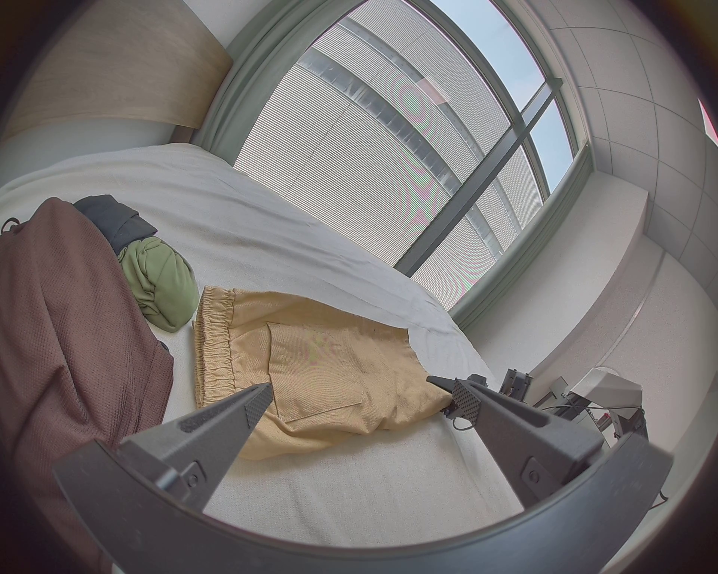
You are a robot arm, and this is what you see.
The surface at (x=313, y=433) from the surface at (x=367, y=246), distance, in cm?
130.1
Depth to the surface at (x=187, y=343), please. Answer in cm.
17.3
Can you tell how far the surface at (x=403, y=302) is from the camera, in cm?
83.5
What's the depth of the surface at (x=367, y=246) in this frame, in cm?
138.5
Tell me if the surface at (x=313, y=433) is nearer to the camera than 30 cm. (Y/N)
Y
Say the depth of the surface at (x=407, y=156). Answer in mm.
1075
